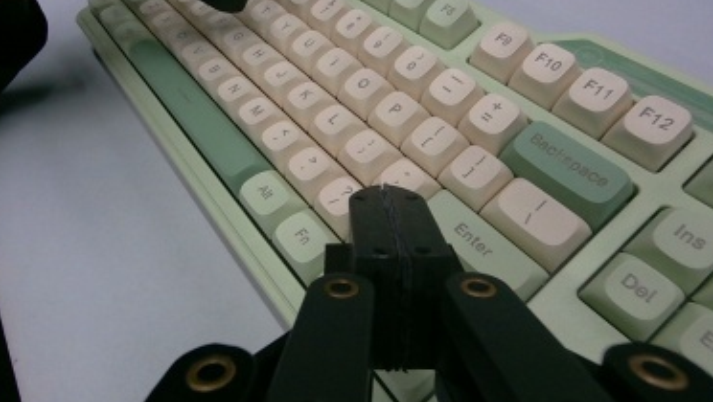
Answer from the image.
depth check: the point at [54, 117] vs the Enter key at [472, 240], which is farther the point at [54, 117]
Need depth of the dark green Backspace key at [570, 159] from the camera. 12.7cm
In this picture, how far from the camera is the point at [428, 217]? 9.3cm
